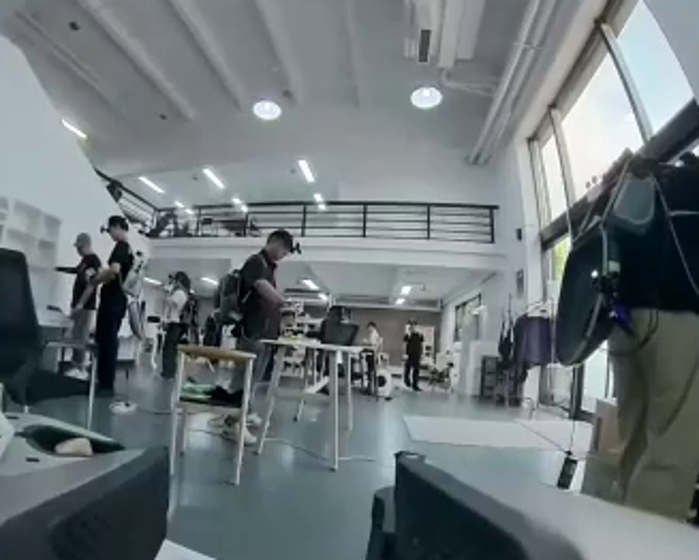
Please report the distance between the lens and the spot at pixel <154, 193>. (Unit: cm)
691.9 cm
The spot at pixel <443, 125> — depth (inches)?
265.4 in
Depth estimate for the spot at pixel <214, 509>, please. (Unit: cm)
116.5 cm
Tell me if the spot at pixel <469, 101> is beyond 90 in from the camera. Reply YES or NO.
YES
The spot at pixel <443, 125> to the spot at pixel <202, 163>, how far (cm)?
543.1 cm
